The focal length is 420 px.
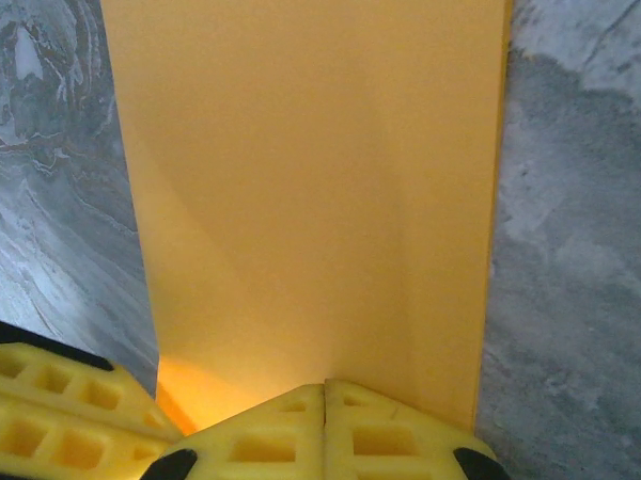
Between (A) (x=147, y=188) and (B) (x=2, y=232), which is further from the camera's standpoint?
(B) (x=2, y=232)

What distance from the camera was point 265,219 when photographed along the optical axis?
3.77 inches

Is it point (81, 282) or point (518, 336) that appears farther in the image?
point (81, 282)

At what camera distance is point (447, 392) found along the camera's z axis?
3.03 inches

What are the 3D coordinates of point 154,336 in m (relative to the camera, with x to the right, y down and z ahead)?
(-0.054, 0.032, 0.136)

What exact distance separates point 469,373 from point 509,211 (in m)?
0.030

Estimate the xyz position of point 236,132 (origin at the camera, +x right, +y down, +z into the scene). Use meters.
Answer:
(-0.019, -0.025, 0.096)

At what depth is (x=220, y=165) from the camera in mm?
101

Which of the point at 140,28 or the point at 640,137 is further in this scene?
the point at 140,28

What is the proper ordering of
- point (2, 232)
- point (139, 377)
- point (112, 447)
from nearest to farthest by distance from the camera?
point (112, 447)
point (139, 377)
point (2, 232)

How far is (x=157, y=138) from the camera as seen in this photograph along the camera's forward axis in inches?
4.45

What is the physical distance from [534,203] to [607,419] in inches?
1.38

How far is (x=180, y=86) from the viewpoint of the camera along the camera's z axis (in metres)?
0.104

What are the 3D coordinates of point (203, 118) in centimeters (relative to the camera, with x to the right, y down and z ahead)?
(-2.8, -2.9, 10.1)

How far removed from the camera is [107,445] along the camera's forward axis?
9.8 centimetres

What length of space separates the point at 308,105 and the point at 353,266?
0.109 feet

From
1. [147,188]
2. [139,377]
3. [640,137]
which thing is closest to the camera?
[640,137]

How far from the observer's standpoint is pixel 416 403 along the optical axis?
0.081 metres

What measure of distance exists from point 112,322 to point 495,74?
146 millimetres

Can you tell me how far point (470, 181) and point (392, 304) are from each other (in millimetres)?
28

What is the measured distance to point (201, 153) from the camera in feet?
0.341

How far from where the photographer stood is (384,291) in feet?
0.266
